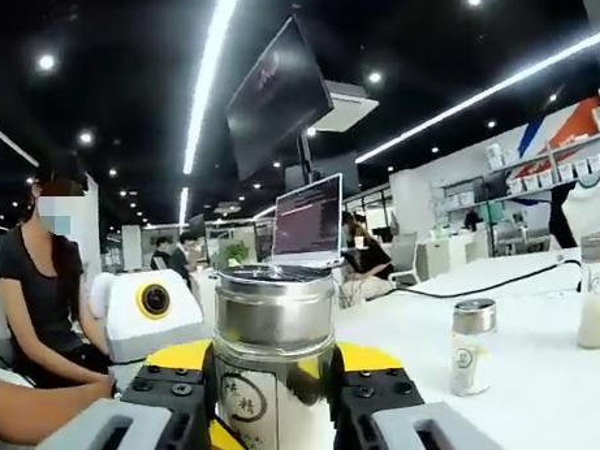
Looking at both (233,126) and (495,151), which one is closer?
(233,126)

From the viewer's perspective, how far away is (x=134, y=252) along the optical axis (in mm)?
5435

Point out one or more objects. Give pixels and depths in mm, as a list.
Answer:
- bottle [273,367]: 82 mm

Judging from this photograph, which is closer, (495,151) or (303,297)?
(303,297)

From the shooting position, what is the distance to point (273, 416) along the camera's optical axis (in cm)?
8.4

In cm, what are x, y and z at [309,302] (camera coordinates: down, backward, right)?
(2.5, -8.8, 0.3)

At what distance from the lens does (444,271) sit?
3061 mm

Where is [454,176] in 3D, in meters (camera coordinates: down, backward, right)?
(-0.968, -4.918, 3.183)

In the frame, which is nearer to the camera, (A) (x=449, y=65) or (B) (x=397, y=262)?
(B) (x=397, y=262)

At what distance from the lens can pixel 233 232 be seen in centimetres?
563.7

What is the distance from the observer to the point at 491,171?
4147 mm

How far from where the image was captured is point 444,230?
144.48 inches

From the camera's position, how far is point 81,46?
1.59 meters

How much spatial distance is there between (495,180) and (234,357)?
396.8 cm

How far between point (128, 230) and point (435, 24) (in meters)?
6.90

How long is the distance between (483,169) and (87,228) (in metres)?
7.42

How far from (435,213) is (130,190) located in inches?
262.79

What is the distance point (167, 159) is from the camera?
175.18 inches
